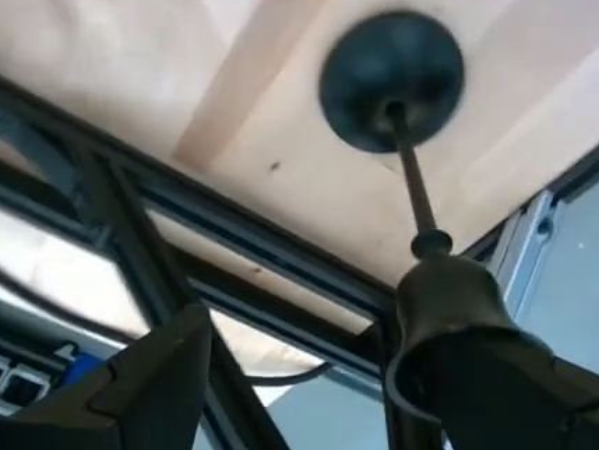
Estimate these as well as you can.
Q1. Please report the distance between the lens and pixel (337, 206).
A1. The distance from the camera to pixel (337, 206) is 29.0 cm.

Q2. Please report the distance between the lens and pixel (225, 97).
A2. The distance from the camera to pixel (225, 97) is 24.8 cm.

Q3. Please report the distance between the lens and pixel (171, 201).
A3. The distance from the camera to pixel (171, 201) is 27.3 cm.

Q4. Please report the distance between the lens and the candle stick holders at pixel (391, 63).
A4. The distance from the camera to the candle stick holders at pixel (391, 63) is 22.2 cm.

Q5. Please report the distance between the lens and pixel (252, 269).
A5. The distance from the camera to pixel (252, 269) is 32.9 cm.

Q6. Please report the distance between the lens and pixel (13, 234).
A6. The distance from the camera to pixel (13, 234) is 32.2 cm.

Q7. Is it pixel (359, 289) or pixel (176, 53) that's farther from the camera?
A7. Comparing pixel (359, 289) with pixel (176, 53), the object at greater depth is pixel (359, 289).

